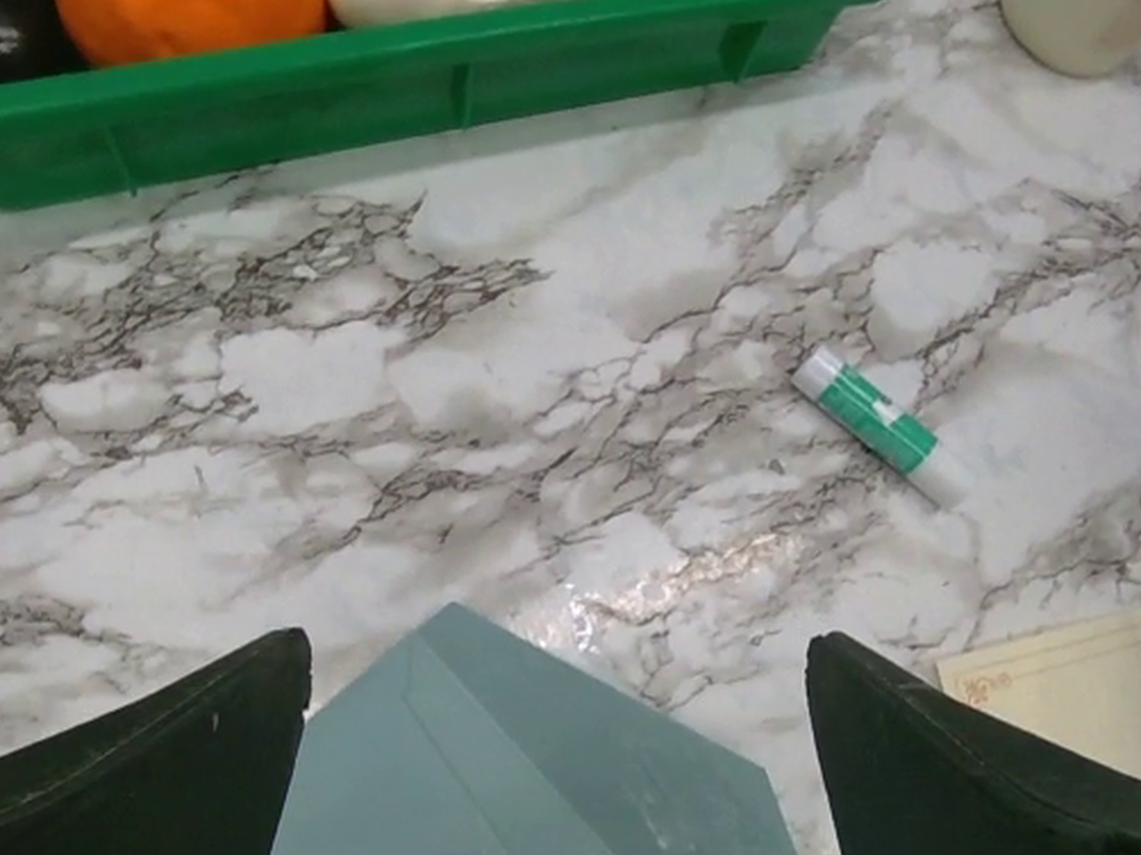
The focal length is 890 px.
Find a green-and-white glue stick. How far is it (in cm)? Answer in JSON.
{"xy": [826, 380], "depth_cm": 34.7}
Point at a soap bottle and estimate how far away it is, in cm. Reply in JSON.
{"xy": [1078, 28], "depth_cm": 41.7}
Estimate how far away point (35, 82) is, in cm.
25.9
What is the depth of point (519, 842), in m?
0.293
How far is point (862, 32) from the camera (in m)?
0.422
